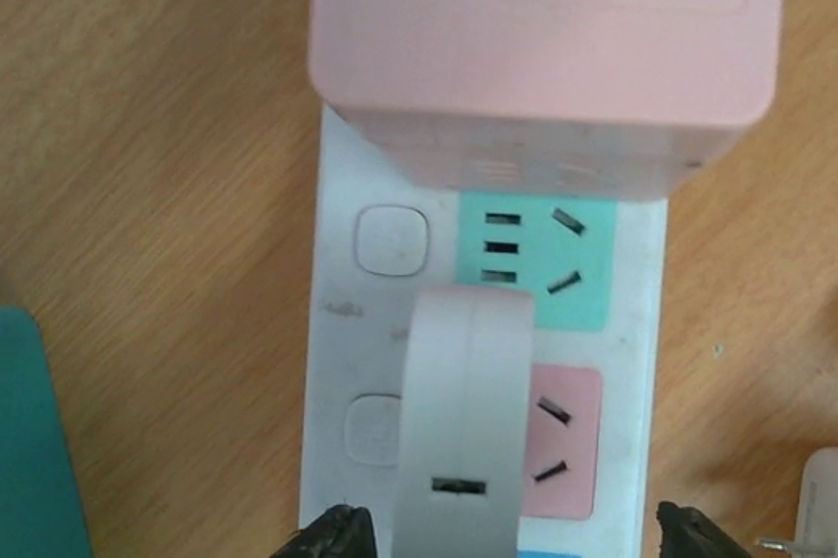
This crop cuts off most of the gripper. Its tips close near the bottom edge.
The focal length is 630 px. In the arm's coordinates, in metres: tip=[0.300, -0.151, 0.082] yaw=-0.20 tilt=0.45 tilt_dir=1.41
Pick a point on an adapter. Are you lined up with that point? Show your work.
Adapter: pixel (509, 65)
Spot straight below the gripper: (513, 541)
Offset right in the image ≈ -0.001 m
Offset up in the image ≈ 0.065 m
Image right, in the arm's axes = (cos(yaw), sin(yaw)) = (cos(-0.20), sin(-0.20)) = (0.980, -0.199)
Image up, in the arm's axes = (-sin(yaw), cos(yaw)) = (0.199, 0.980)
Move = offset right × image right + offset up × image up = -0.001 × (0.980, -0.199) + 0.065 × (0.199, 0.980) = (0.012, 0.064) m
Target = tip + move = (0.300, -0.151) + (0.012, 0.064) = (0.312, -0.087) m
Length of the move = √(0.012² + 0.064²) = 0.065 m
Lined up (within 0.02 m)? 0.065 ≥ 0.02, so no
